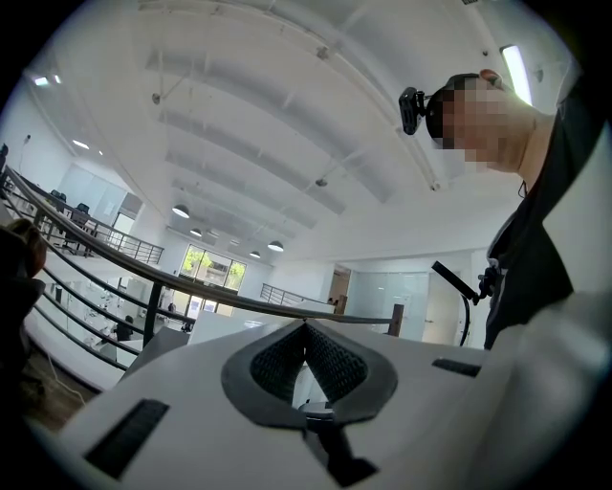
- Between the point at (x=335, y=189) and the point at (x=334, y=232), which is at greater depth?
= point at (x=334, y=232)
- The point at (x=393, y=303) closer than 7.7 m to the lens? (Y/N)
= Y
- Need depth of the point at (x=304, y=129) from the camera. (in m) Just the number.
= 2.12
